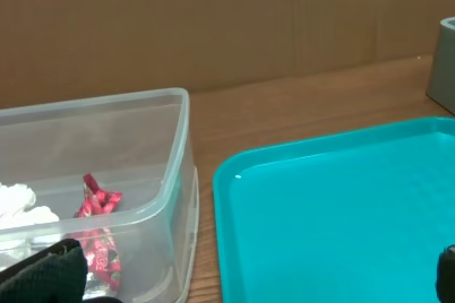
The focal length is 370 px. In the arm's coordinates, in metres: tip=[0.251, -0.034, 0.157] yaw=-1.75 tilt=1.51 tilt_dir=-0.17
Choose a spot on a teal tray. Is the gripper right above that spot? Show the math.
Teal tray: pixel (344, 207)
Where the gripper would land: below the picture
Gap right in the picture ≈ 0.062 m
Gap up in the picture ≈ 0.198 m
Picture right, in the arm's axes = (cos(yaw), sin(yaw)) = (cos(-1.75), sin(-1.75)) = (-0.178, -0.984)
Picture up, in the arm's axes = (-sin(yaw), cos(yaw)) = (0.984, -0.178)
Move = gap right × picture right + gap up × picture up = 0.062 × (-0.178, -0.984) + 0.198 × (0.984, -0.178) = (0.184, -0.096) m
Goal = tip + move = (0.251, -0.034) + (0.184, -0.096) = (0.435, -0.130) m
Distance to move = √(0.184² + (-0.096)²) = 0.208 m
Lined up (within 0.02 m)? 0.208 ≥ 0.02, so no
